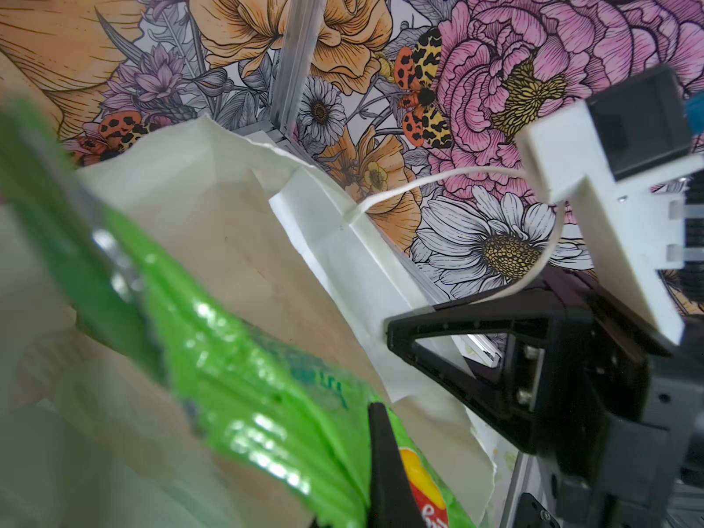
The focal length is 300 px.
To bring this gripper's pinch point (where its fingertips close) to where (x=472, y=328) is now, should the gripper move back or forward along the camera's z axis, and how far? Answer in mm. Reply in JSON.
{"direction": "forward", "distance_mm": 42}

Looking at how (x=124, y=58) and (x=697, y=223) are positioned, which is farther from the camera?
(x=124, y=58)

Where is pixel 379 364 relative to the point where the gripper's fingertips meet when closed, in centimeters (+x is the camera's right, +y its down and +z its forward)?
(1.1, 0.7, 8.0)

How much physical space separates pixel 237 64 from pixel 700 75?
1.948 ft

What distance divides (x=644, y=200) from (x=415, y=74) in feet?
1.376

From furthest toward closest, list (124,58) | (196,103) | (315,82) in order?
(315,82) → (196,103) → (124,58)

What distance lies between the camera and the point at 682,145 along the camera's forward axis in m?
0.091

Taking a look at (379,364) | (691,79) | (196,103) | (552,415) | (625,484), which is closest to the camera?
(625,484)

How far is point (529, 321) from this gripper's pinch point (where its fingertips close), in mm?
79

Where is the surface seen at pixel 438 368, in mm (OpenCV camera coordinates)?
(45, 50, 152)

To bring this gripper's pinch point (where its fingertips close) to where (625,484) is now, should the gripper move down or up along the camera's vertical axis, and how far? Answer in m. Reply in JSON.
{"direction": "down", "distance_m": 0.018}

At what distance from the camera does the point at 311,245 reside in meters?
0.165

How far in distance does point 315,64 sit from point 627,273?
1.919 feet

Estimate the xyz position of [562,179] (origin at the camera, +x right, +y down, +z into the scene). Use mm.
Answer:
(80, -30, 107)

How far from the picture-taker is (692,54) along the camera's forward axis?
0.269 m

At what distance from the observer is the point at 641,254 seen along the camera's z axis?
0.100m

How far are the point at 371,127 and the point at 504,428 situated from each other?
1.671ft

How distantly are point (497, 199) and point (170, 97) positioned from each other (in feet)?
1.704

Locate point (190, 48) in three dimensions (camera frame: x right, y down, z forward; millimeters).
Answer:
(-222, -278, 414)

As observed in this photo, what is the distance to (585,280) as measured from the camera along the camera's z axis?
14.1cm

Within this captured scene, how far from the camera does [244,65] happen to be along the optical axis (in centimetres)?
49.9

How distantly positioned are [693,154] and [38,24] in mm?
496

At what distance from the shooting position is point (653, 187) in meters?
0.107

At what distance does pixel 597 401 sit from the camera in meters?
0.096

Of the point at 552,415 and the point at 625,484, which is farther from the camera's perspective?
the point at 552,415

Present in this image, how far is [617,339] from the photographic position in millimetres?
101

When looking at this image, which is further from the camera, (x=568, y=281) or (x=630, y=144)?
(x=568, y=281)
